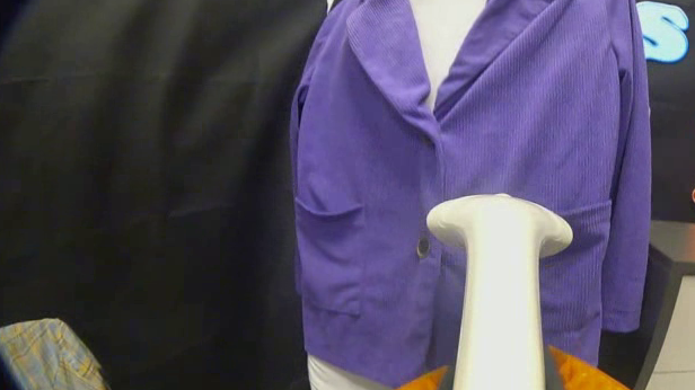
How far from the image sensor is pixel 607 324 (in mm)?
324

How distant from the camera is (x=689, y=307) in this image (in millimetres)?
261

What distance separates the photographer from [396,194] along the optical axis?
0.41 m

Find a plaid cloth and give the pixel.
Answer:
(61,375)

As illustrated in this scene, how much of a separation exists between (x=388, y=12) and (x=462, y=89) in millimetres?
178

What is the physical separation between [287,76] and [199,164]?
0.49 meters

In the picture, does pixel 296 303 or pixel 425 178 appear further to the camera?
pixel 296 303

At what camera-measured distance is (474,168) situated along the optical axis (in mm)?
355

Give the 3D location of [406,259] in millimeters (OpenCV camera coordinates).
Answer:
(62, 80, 390)

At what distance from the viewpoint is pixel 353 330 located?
0.44 m

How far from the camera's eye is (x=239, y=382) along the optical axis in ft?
3.33

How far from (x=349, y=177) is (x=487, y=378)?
0.37m

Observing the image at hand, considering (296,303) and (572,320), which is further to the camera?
(296,303)

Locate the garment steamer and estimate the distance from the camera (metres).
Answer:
(501, 326), 0.107 metres

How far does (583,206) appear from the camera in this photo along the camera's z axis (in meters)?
0.30

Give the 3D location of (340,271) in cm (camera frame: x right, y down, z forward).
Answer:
(-1.3, 10.5, 45.1)

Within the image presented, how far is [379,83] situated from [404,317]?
0.30 meters

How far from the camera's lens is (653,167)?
2.486 ft

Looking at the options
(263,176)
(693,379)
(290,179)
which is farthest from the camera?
(290,179)
